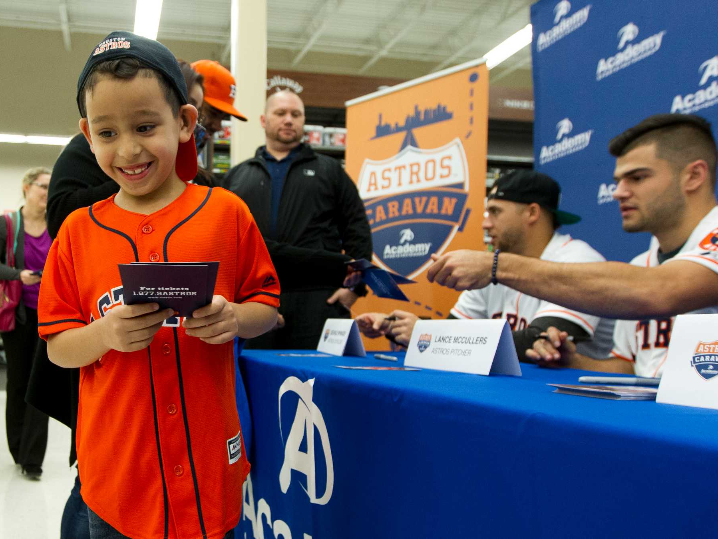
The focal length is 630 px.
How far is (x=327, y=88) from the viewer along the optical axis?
6031 mm

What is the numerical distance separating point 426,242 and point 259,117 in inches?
49.6

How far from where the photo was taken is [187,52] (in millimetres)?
9065

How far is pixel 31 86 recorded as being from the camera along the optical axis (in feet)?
26.9

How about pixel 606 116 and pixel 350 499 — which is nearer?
pixel 350 499

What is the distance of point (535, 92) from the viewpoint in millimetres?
3168

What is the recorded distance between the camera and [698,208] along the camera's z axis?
74.2 inches

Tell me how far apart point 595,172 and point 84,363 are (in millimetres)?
2481

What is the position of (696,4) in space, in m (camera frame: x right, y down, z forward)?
(1.23, -0.97, 2.31)

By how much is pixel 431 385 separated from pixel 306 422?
0.39m

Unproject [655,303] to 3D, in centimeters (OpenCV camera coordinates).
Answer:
(62, 7, 133)

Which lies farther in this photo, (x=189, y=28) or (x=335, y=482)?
(x=189, y=28)

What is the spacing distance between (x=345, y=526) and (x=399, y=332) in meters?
0.90

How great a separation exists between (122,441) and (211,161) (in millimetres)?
3608

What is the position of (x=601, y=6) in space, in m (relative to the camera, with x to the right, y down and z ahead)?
(1.06, -1.15, 2.75)

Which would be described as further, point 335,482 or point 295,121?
point 295,121

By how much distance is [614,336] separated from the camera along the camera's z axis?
206 cm

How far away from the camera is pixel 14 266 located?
10.6 ft

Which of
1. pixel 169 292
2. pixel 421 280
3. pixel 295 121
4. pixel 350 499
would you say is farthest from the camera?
pixel 421 280

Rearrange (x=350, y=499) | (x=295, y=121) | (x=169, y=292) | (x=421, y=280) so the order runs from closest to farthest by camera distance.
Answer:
1. (x=169, y=292)
2. (x=350, y=499)
3. (x=295, y=121)
4. (x=421, y=280)

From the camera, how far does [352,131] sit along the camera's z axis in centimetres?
448

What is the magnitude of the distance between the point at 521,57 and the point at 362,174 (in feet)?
23.4

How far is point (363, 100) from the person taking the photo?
4423 mm
